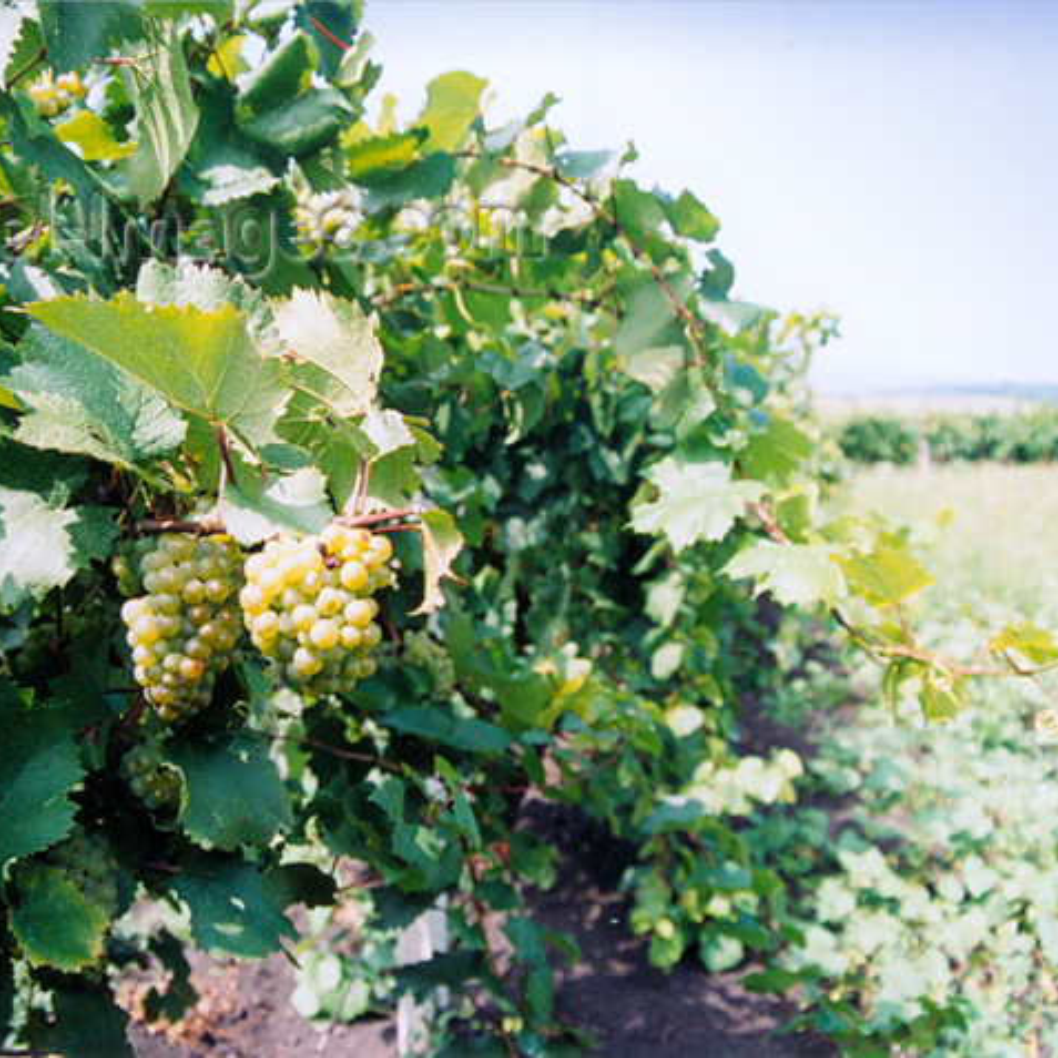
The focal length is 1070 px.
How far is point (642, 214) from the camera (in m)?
1.10
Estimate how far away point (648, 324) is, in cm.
112.2
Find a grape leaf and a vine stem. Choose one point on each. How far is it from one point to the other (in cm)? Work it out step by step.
Grape leaf: at (180, 358), depth ≈ 53.3 cm
Vine stem: at (619, 234), depth ≈ 113.9 cm
Offset in the image plane ≈ 38.0 cm
Depth offset = 113.9 − 53.3 = 60.6 cm
Total distance = √(offset in the image plane² + depth offset²) = √(38.0² + 60.6²) = 71.5 cm
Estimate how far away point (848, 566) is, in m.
0.93
